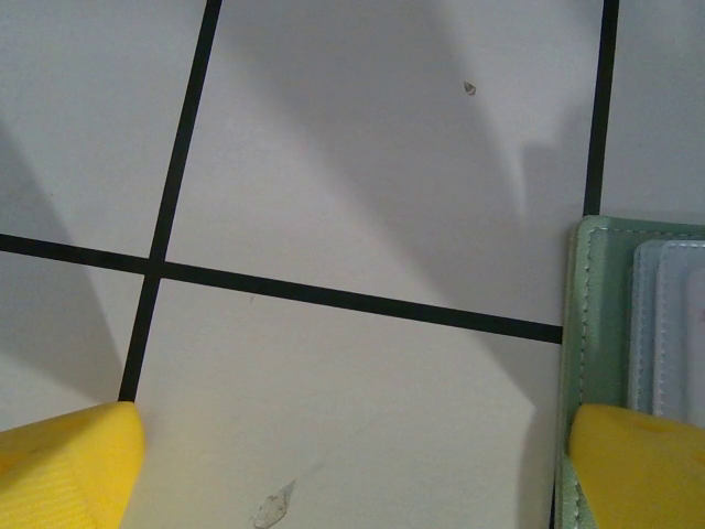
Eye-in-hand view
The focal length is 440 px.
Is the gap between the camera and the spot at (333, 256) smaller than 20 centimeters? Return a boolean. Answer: True
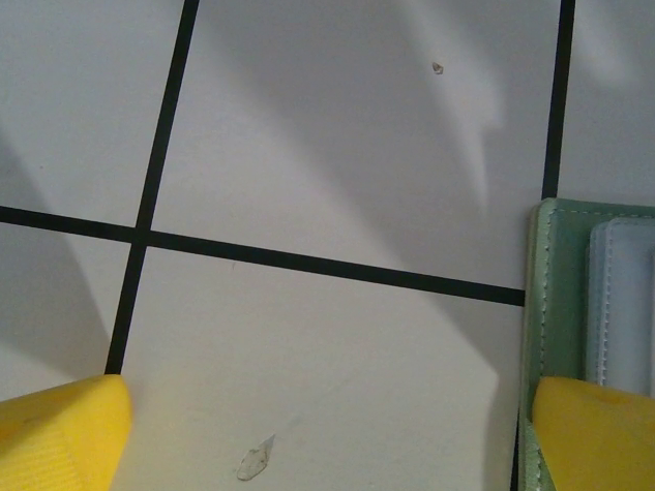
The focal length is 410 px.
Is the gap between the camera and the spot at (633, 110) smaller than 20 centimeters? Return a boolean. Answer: True
